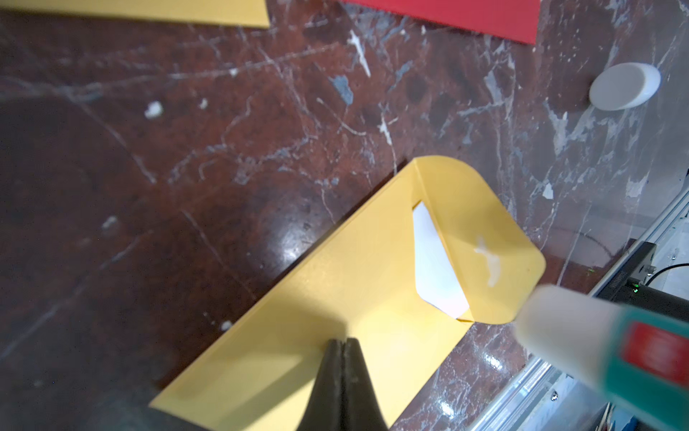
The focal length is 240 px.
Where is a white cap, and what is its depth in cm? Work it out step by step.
Pixel: (625, 87)
Endpoints: (621, 63), (628, 108)
Apparent size = √((628 - 621)² + (108 - 63)²) = 46 px
Physical size ≈ 2.5 cm
Depth = focal length · physical size / apparent size = 240 · 2.5 / 46 = 13.0 cm
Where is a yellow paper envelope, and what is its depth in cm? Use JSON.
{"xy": [336, 291], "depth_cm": 9.0}
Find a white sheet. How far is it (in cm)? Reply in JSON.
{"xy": [435, 268], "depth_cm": 11.3}
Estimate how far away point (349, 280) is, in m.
0.091
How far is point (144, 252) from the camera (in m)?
0.060
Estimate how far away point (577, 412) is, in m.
0.351
